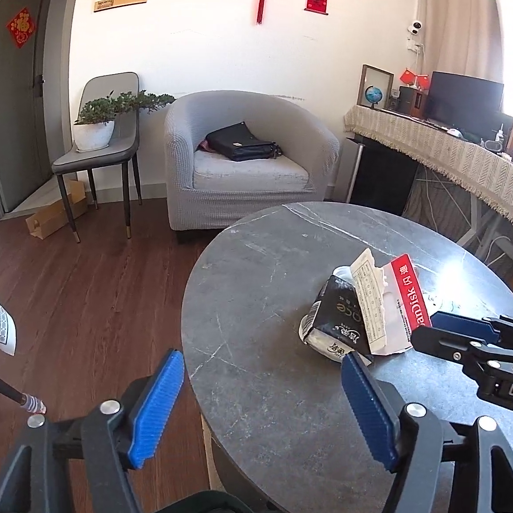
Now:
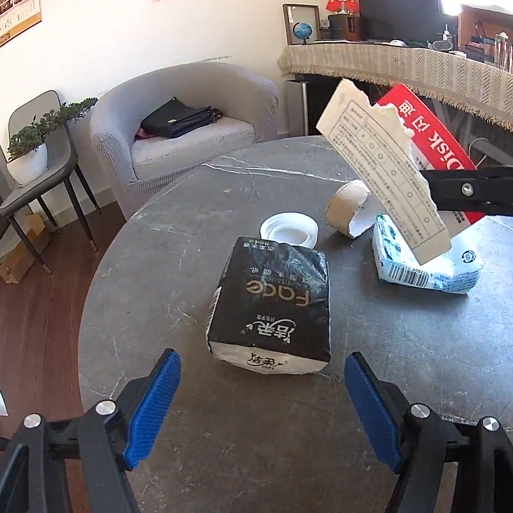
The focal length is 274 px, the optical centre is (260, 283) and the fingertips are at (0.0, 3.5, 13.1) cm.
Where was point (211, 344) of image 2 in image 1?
[313, 331]
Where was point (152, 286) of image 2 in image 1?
[248, 287]
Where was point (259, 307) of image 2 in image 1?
[342, 320]
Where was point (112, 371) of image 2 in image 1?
[215, 338]
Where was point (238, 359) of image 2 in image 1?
[323, 345]
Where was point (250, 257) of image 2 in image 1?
[339, 290]
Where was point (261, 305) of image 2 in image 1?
[343, 319]
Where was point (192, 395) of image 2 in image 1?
[279, 365]
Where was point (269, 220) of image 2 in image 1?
[338, 268]
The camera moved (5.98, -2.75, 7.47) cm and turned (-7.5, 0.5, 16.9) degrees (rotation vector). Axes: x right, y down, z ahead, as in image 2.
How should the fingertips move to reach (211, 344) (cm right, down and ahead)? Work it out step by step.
Match in image 1: (313, 331)
Lens distortion: small
With the camera's turn undone = (313, 331) rotated by (7.5, -0.5, -16.9) degrees = (316, 278)
Parallax in x = 316 − 211 = 105 px
Pixels from centre = 316 − 260 = 56 px
Depth = (focal length × move right − pixels from centre × move ahead) ÷ parallax = (274 × 5.98 − 56 × 7.47) ÷ 105 = (1638.52 − 418.32) ÷ 105 = 1220.2 ÷ 105 = 11.6 cm
Right of the camera = (x − centre x) × depth ÷ focal length = (211 − 260) × 11.6 ÷ 274 = -2.1 cm
Down from the camera = (y − centre y) × depth ÷ focal length = (344 − 283) × 11.6 ÷ 274 = 2.6 cm
From the fingertips = (right, down, depth) − fingertips = (-2.1, 2.6, 11.6) − (0.0, 3.5, 13.1) = (-2.1, -0.9, -1.5) cm
Between the fingers? maybe
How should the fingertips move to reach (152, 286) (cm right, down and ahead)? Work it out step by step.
Match in image 1: (248, 287)
Lens distortion: too large to triangulate
Depth ≈ 17.9 cm
Right of the camera ≈ -7.5 cm
Down from the camera ≈ 0.3 cm
From the fingertips = (right, down, depth) − fingertips = (-7.5, 0.3, 17.9) − (0.0, 3.5, 13.1) = (-7.5, -3.2, 4.8) cm
Between the fingers? no
